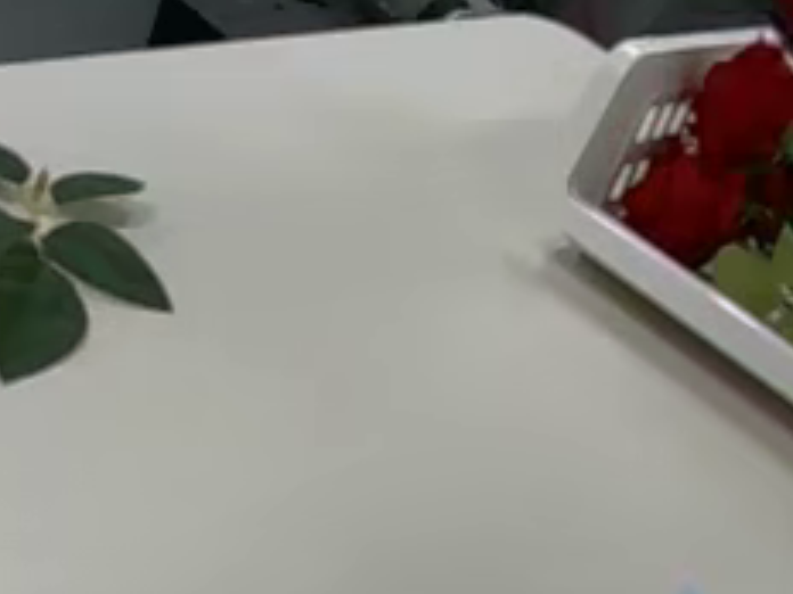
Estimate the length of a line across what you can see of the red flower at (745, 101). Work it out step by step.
Physical size ~ 6.2 cm
Edges: (716, 65), (781, 144)
Apparent size = sqrt((781 - 716)**2 + (144 - 65)**2) = 102 px
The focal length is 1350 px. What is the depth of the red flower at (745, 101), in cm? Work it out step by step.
Depth = focal length * physical size / apparent size = 1350 * 6.2 / 102 = 82.1 cm
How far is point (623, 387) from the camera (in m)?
0.689
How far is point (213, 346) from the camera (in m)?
0.552
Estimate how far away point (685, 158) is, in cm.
79.3
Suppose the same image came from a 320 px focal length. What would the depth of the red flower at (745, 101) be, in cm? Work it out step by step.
Depth = focal length * physical size / apparent size = 320 * 6.2 / 102 = 19.5 cm
